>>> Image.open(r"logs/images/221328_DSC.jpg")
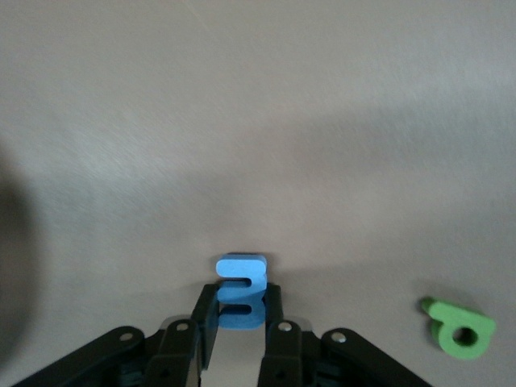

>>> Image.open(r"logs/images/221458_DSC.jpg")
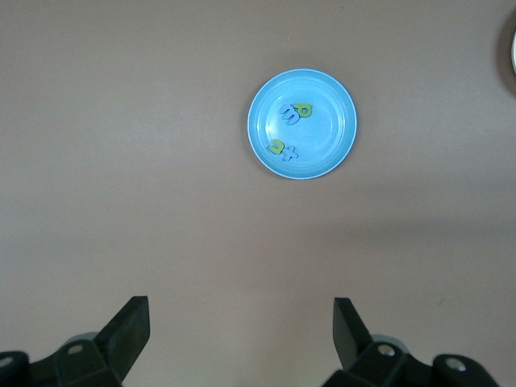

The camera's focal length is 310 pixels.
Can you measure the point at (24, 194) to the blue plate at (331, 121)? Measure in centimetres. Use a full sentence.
The Euclidean distance from the point at (24, 194) to the blue plate at (331, 121) measures 63.9 centimeters.
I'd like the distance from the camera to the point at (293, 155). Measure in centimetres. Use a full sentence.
From the viewpoint of this photo, the point at (293, 155) is 59.7 centimeters away.
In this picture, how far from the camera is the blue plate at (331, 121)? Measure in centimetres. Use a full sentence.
Measured from the camera, the blue plate at (331, 121) is 58.2 centimeters away.
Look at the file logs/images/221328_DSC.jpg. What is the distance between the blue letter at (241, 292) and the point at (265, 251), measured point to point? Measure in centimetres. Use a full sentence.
A string stretched from the blue letter at (241, 292) to the point at (265, 251) would measure 2.2 centimeters.
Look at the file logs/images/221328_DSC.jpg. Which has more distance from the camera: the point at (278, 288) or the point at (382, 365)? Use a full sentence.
Looking at the point at (382, 365) and the point at (278, 288), the one further back is the point at (278, 288).
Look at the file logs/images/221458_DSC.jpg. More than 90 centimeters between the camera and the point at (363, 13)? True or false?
False
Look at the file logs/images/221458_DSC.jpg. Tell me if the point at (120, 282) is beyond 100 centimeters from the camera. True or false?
False
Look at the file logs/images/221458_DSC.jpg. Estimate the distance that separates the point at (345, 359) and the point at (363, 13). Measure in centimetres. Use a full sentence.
Taking depth into account, the point at (345, 359) and the point at (363, 13) are 60.9 centimeters apart.
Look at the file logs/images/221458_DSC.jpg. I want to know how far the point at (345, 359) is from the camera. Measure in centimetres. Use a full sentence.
From the lens, the point at (345, 359) is about 12.9 centimeters away.
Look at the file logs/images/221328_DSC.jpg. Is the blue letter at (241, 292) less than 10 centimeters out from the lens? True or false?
False
